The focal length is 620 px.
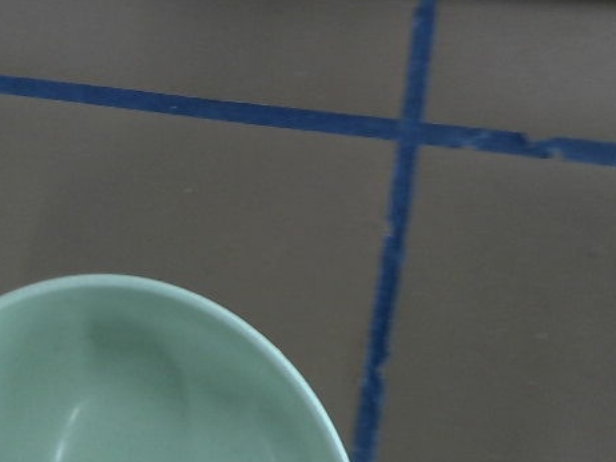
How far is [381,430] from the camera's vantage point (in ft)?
0.846

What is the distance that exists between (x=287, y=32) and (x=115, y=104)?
0.306 feet

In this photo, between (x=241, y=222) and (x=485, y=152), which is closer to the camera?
(x=485, y=152)

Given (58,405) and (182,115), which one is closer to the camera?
(58,405)

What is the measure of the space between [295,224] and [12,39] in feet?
0.614

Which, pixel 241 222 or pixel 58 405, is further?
pixel 241 222

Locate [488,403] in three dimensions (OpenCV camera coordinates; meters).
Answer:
(0.072, 0.069, 0.250)

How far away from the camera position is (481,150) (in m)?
0.262

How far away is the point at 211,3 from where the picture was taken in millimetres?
300

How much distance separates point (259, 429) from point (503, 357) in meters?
0.107

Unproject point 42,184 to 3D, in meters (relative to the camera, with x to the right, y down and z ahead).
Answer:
(-0.133, -0.023, 0.309)

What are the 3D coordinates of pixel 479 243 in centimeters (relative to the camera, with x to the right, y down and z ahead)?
(7.1, 0.5, 25.8)

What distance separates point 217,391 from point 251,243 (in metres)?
0.093

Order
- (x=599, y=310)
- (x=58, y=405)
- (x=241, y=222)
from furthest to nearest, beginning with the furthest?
1. (x=241, y=222)
2. (x=599, y=310)
3. (x=58, y=405)

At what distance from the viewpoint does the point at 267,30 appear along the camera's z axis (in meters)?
0.292

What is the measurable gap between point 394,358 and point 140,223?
0.134m

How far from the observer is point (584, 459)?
0.239 metres

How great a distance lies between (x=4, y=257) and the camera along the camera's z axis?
0.309 m

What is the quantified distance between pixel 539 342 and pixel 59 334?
178mm

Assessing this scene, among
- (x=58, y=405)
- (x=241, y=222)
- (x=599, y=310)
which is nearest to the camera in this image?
(x=58, y=405)

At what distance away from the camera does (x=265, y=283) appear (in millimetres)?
277

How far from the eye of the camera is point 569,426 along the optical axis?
24.2 centimetres

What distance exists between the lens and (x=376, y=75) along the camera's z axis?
0.909 feet
